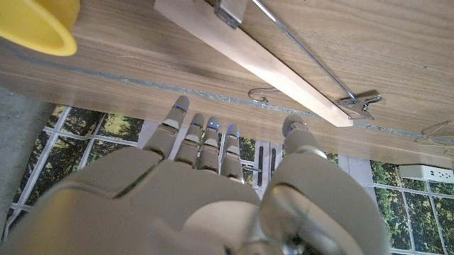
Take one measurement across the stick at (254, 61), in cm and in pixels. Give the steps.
Physical size ~ 2.7 cm
Endpoints: (249, 70), (263, 48)
Apparent size = sqrt((263 - 249)**2 + (70 - 48)**2) = 26 px
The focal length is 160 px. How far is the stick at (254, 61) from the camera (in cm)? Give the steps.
Distance from the camera = focal length * physical size / apparent size = 160 * 2.7 / 26 = 16.6 cm
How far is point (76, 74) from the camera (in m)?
0.29
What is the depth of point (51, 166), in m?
0.46
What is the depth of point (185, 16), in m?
0.13
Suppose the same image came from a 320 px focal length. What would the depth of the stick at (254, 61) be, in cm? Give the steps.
Distance from the camera = focal length * physical size / apparent size = 320 * 2.7 / 26 = 33.2 cm
